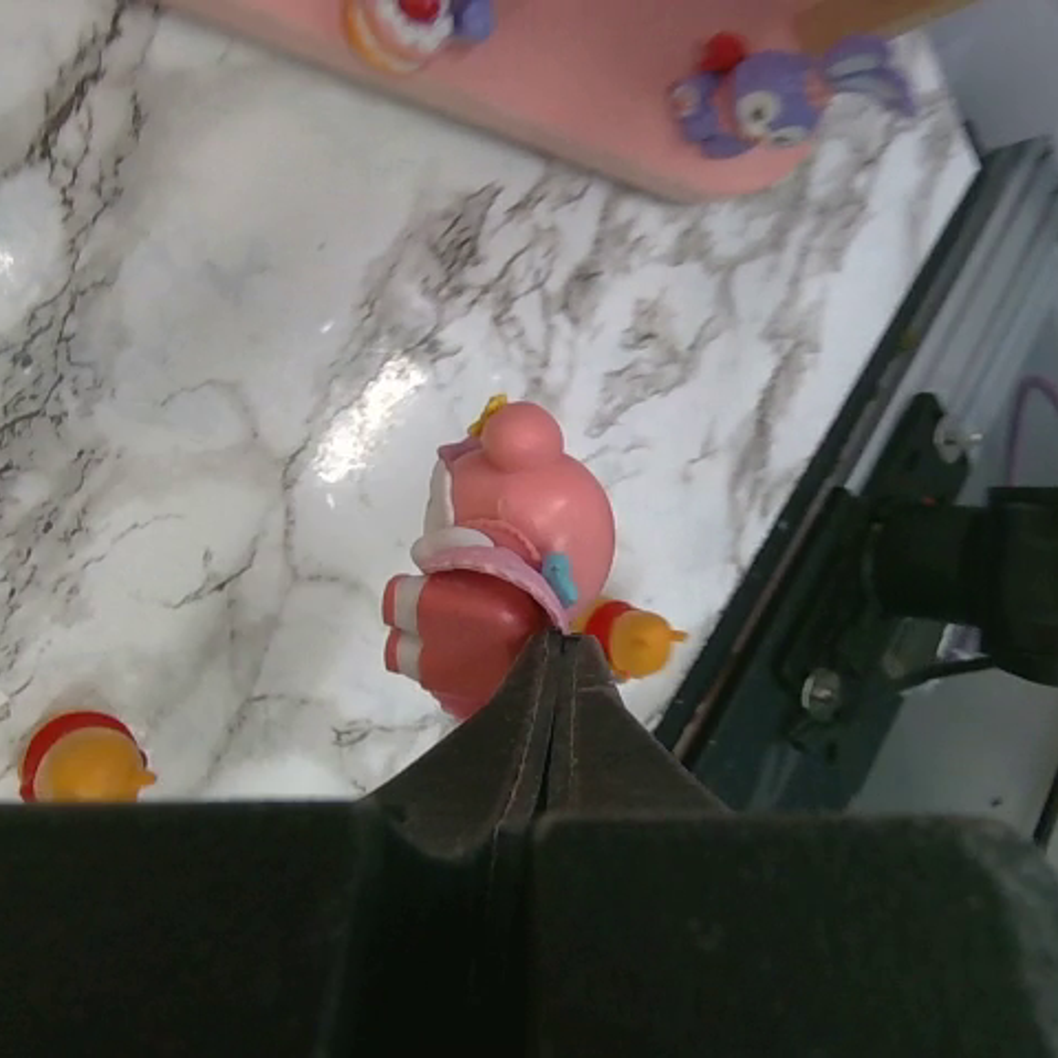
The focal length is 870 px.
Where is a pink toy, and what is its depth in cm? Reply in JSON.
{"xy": [514, 552], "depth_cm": 15.7}
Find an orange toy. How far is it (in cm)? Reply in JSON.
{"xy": [82, 754], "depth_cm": 21.0}
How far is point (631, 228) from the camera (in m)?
0.359
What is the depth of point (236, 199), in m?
0.260
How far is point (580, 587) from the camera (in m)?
0.171
